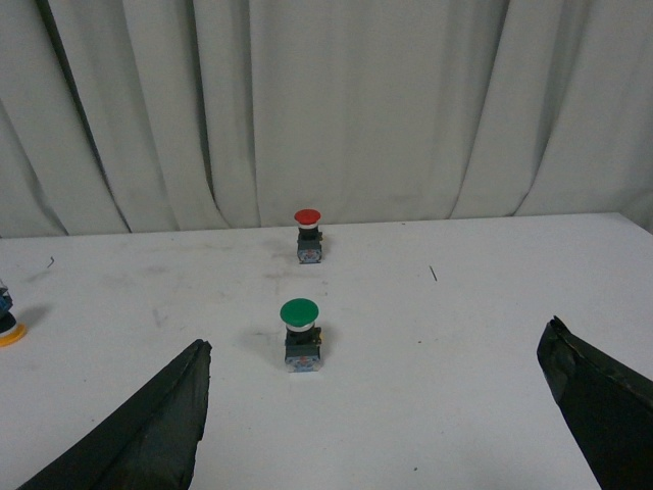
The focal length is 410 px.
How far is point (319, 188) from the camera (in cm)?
65.9
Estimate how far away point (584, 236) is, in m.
0.659
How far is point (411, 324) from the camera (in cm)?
49.4
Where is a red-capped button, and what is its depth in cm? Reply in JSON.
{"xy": [304, 216], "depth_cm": 58.2}
